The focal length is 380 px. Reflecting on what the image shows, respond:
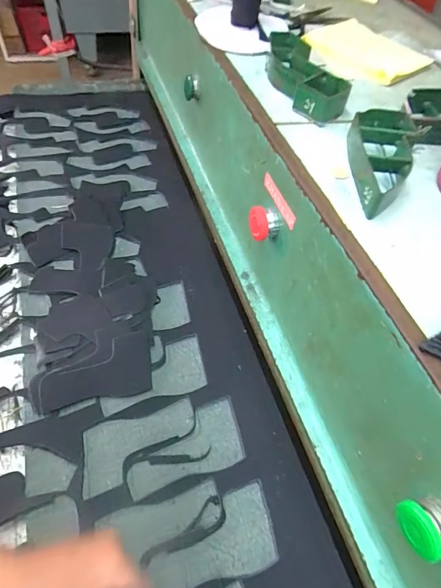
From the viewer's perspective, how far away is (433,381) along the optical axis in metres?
0.26

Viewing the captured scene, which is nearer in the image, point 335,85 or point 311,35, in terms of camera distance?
point 335,85

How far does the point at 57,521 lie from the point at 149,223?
0.49 m

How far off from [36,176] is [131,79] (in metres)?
0.43

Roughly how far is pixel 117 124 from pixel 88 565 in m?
0.88

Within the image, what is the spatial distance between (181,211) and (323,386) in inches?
17.64

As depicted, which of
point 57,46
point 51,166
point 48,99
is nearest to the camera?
point 51,166

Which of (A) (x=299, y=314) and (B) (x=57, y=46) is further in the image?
(B) (x=57, y=46)

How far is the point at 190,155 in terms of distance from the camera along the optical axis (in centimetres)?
70.3

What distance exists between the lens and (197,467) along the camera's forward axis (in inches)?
19.36

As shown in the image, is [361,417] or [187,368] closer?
[361,417]

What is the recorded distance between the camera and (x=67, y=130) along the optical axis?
0.89 meters

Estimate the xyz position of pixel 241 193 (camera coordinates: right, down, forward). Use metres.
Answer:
(0.029, -0.140, 0.533)

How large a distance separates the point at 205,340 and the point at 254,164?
0.28 metres

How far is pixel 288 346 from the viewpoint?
49.1 cm

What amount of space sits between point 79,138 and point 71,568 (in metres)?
0.84

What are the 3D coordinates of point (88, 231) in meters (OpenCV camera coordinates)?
(-0.246, -0.117, 0.715)

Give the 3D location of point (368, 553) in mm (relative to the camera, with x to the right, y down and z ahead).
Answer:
(142, 250, 367)

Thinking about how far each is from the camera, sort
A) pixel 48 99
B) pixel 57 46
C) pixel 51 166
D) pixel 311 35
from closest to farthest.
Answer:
pixel 311 35 < pixel 51 166 < pixel 48 99 < pixel 57 46

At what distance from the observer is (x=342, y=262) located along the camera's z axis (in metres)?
0.33

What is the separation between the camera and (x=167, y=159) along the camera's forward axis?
2.690 ft

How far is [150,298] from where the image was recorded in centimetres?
60.3

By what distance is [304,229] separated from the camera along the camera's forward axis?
37.8 centimetres
